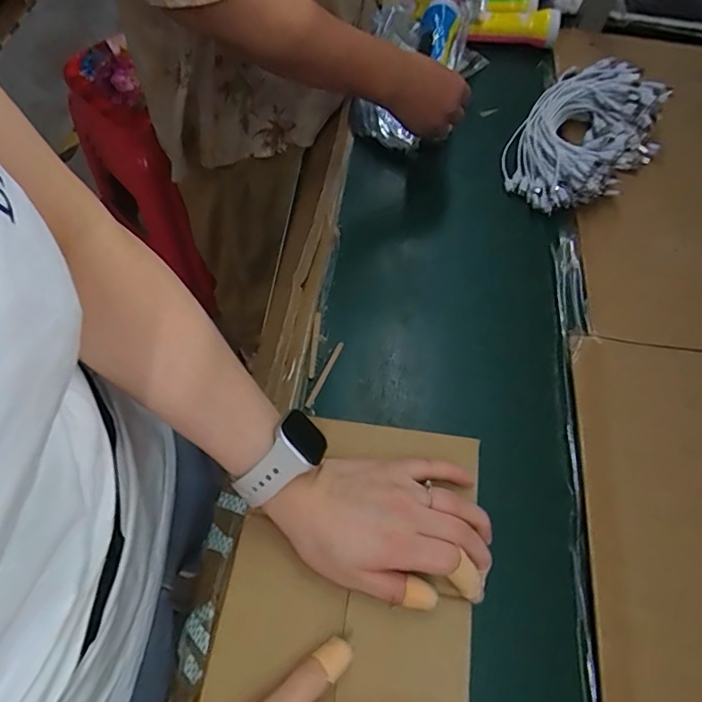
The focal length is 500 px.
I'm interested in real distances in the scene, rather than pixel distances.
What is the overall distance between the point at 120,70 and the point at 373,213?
26.71 inches

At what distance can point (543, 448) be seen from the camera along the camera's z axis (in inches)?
20.07

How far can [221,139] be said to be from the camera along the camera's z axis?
25.81 inches

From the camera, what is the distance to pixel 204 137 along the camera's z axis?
2.132 ft

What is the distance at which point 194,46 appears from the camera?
532 mm

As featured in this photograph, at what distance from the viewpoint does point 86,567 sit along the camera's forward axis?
243mm

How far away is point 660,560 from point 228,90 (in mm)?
721

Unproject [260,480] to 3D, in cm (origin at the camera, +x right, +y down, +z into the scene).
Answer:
(-5.9, 8.4, 32.8)

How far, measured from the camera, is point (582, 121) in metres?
0.665

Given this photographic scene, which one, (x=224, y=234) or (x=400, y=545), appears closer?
(x=400, y=545)

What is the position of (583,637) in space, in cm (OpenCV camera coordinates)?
(19.5, 24.0, 42.2)

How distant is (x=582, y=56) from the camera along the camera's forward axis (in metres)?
0.742

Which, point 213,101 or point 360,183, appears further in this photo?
point 360,183

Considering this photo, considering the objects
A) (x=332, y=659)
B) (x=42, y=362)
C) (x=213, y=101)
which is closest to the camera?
(x=42, y=362)

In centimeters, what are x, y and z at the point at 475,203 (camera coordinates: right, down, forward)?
(16.9, -20.1, 68.3)

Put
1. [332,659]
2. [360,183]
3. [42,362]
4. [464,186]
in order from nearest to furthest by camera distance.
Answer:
[42,362], [332,659], [464,186], [360,183]

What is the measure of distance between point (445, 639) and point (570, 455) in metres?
0.242

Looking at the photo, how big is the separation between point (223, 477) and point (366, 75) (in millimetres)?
435

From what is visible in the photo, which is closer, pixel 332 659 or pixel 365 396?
pixel 332 659

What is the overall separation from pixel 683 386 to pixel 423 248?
0.360 m

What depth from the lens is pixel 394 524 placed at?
13.00 inches

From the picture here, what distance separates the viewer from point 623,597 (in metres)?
0.557

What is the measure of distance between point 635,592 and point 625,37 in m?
0.695
